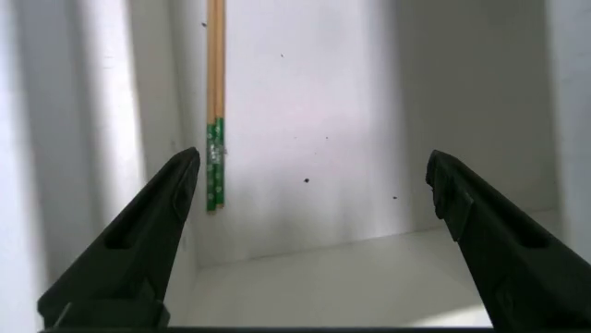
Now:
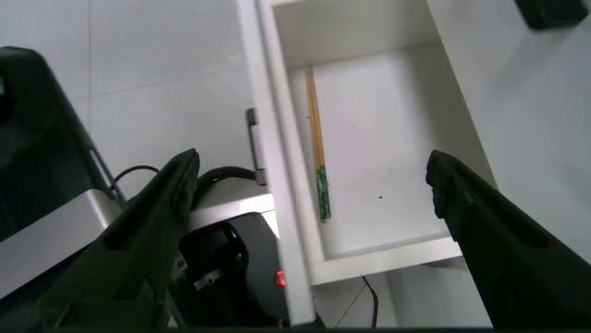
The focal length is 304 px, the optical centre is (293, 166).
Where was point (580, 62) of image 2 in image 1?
out of view
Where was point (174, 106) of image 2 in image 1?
out of view
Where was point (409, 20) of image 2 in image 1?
out of view
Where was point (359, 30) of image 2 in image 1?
out of view
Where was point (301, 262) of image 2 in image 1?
out of view
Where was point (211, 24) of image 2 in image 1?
out of view
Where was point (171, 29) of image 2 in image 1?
out of view
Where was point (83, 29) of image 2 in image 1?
out of view
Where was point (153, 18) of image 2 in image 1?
out of view
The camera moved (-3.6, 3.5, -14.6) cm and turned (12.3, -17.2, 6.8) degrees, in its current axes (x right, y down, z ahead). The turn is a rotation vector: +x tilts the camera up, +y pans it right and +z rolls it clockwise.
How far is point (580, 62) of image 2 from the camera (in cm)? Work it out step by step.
Same point in image 1: out of view, so can't triangulate
Depth ≈ 14.5 cm
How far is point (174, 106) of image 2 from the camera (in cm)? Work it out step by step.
Same point in image 1: out of view, so can't triangulate
Depth ≈ 87.4 cm
